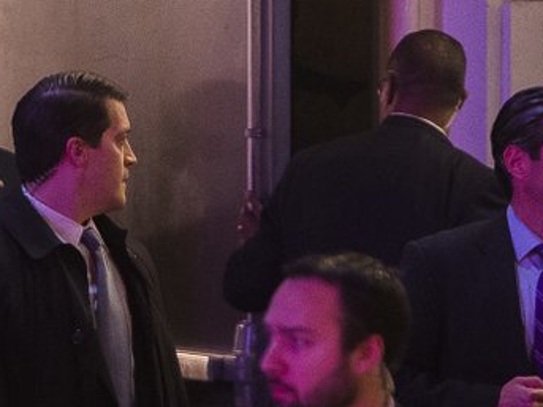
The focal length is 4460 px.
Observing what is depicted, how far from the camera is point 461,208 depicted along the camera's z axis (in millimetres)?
11983

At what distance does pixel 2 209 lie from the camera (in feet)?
33.5

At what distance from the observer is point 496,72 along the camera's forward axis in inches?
544

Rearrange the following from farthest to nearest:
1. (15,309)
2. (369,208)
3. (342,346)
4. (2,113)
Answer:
(2,113) > (369,208) > (15,309) > (342,346)

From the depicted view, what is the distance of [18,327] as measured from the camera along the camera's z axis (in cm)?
999

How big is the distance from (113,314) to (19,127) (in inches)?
18.9

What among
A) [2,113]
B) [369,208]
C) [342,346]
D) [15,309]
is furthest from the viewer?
[2,113]

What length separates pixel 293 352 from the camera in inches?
274

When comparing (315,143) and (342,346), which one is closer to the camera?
(342,346)

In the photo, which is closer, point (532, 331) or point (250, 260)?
point (532, 331)

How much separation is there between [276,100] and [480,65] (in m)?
0.72

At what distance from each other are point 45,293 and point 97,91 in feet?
1.64

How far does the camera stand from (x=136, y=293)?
34.2 ft

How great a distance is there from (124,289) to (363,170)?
1833mm

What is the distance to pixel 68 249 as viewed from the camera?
399 inches

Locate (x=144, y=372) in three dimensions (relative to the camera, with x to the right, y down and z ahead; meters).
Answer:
(-0.29, 0.39, 10.29)

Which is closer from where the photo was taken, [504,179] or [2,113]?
[504,179]

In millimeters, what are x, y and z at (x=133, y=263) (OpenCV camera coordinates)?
(-322, 141, 10447)

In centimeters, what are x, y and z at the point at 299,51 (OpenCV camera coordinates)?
(10, -51, 1496)

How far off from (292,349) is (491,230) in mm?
3786

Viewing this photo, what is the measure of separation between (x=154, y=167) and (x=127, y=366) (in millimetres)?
3735

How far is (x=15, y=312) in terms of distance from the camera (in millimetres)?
9985

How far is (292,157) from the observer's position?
13558 millimetres
